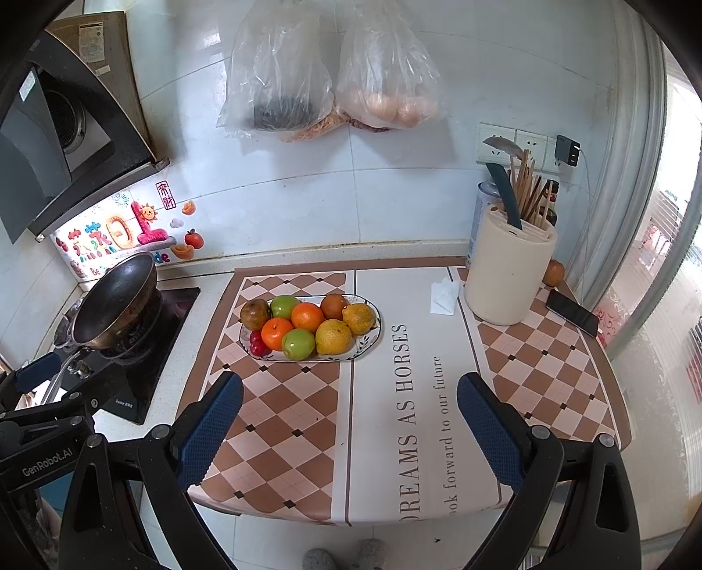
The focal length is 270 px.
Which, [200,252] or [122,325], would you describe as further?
[200,252]

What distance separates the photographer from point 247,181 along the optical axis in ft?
1.73

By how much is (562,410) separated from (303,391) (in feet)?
1.52

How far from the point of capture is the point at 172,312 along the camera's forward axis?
1.963ft

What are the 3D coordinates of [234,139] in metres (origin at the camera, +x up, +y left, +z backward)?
(0.325, 0.237, -0.453)

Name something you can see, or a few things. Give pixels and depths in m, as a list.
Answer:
- cream utensil holder (509,276): 0.411 m
- black wok (116,303): 0.545 m
- brown fruit (255,314): 0.480 m
- phone (573,312): 0.469 m
- tissue (445,298): 0.532 m
- oval patterned plate (373,338): 0.475 m

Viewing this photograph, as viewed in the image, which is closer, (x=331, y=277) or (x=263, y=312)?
(x=263, y=312)

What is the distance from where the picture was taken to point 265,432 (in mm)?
387

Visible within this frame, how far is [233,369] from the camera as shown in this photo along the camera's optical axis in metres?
0.48

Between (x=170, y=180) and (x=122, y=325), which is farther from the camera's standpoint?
(x=170, y=180)

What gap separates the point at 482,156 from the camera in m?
0.47

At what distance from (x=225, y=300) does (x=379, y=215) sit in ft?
1.37

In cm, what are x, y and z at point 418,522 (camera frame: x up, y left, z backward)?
(-32.4, -9.9, -28.4)

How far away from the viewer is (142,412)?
400 millimetres

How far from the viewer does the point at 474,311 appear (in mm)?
510

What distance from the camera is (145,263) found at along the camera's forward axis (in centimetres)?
54.7

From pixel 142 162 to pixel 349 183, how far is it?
0.45 metres

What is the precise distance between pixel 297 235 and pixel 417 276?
0.30 m
